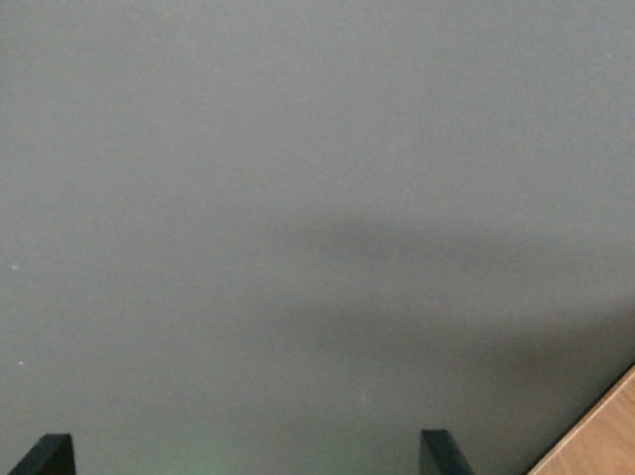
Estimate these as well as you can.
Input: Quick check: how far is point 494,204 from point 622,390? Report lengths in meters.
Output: 0.238 m
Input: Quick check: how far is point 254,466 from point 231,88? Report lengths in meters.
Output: 0.414 m
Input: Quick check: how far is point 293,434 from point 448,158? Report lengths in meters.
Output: 0.338 m
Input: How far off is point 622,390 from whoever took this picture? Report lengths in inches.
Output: 24.0 in
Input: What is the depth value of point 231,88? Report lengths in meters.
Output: 0.533 m
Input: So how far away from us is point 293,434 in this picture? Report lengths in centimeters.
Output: 64.5 cm
